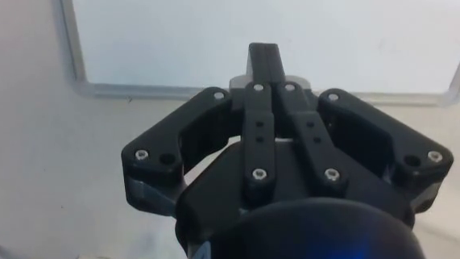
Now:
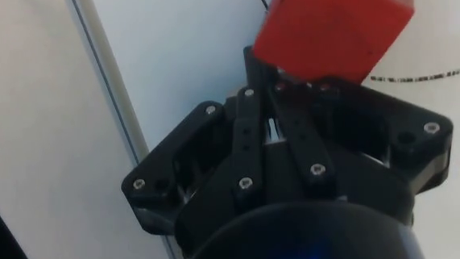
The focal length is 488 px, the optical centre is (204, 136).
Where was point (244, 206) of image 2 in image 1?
moved
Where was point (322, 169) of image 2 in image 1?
moved
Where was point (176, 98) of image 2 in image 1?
out of view
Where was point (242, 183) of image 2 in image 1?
moved
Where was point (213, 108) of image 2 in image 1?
moved
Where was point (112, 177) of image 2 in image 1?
out of view
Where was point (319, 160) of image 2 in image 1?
moved
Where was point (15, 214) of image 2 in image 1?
out of view
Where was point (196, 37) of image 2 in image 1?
out of view
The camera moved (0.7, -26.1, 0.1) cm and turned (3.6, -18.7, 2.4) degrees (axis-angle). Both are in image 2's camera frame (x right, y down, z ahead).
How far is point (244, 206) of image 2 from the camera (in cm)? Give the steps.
Same point in image 1: it moved, so can't triangulate
Depth ≈ 13.4 cm
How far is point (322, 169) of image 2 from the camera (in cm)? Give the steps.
Same point in image 1: it moved, so can't triangulate
Depth ≈ 13.4 cm
